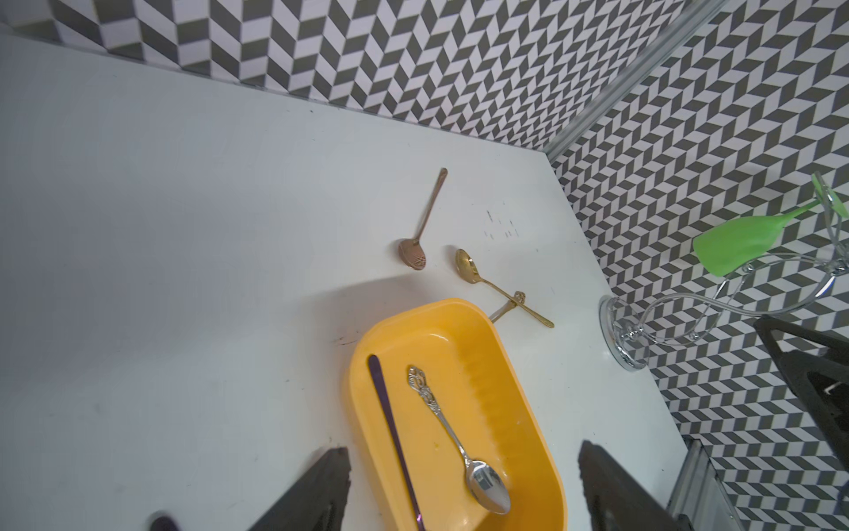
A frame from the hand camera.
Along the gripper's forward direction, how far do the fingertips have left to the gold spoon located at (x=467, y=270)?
33 centimetres
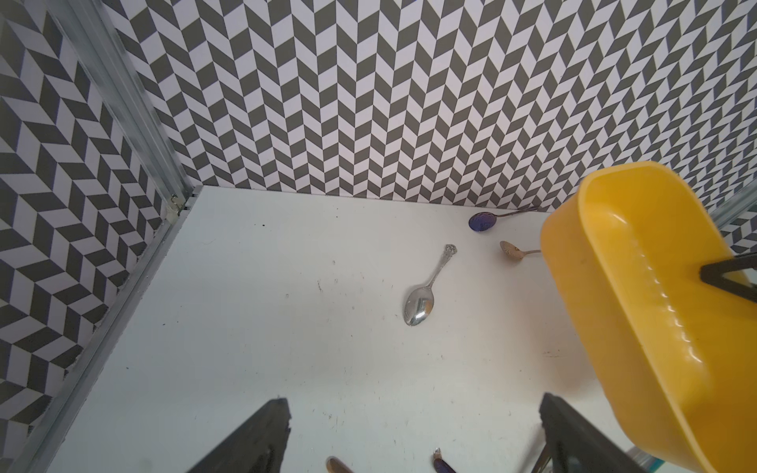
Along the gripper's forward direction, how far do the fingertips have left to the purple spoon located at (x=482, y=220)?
41 centimetres
